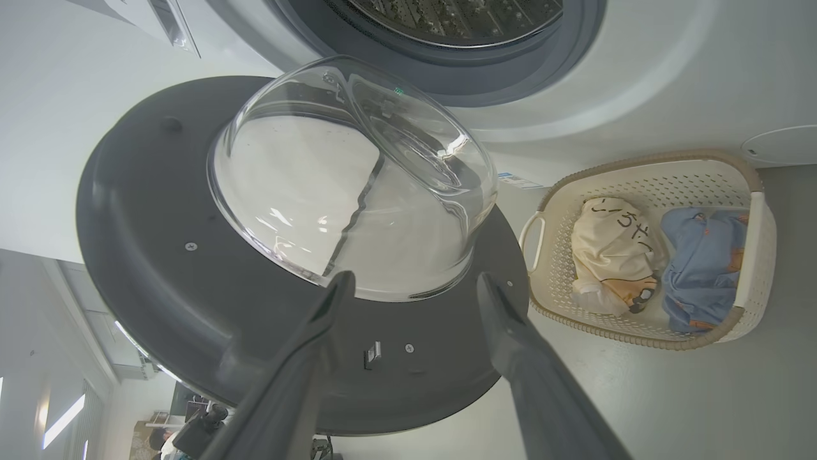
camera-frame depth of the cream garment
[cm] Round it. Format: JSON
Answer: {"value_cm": 47}
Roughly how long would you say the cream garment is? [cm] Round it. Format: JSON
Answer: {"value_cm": 18}
